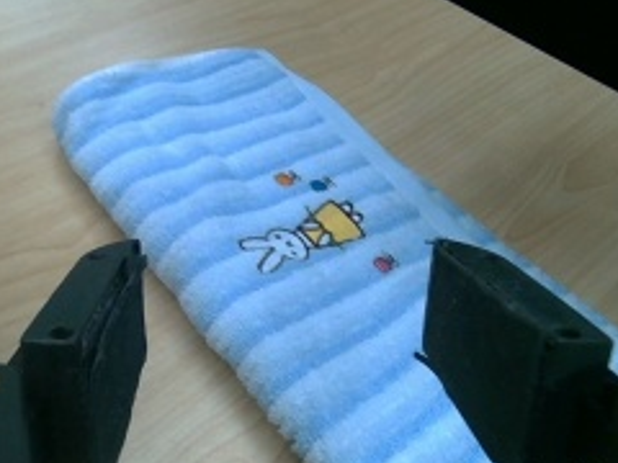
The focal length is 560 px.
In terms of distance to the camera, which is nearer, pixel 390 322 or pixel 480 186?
pixel 390 322

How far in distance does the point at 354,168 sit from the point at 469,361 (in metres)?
0.19

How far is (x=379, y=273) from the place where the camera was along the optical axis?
23.7 centimetres

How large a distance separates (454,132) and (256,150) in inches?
5.07

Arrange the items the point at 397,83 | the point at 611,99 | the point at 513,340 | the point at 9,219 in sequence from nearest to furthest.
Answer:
the point at 513,340 < the point at 9,219 < the point at 397,83 < the point at 611,99

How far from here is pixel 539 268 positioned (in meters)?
0.27

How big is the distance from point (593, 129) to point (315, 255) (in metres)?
0.22

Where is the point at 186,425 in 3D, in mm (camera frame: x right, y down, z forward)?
(-44, 69, 193)

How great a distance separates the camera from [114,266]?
8.6cm

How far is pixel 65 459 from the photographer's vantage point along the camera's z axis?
68 millimetres

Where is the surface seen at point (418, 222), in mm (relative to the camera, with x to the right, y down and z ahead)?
(48, -4, 261)

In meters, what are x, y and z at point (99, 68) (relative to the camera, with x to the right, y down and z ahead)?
(-0.124, -0.097, 0.318)

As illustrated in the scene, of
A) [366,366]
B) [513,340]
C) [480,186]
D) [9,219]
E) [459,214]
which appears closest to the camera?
[513,340]

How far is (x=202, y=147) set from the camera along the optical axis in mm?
259

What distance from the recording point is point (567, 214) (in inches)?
12.13

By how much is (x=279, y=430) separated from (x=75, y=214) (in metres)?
0.13

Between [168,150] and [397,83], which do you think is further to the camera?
[397,83]

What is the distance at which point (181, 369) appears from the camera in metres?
0.21

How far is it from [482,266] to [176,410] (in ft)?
0.46

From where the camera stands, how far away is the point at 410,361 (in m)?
0.21

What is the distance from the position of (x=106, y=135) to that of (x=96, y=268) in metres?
0.18

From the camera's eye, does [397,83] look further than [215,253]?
Yes

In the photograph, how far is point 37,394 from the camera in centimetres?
6.6
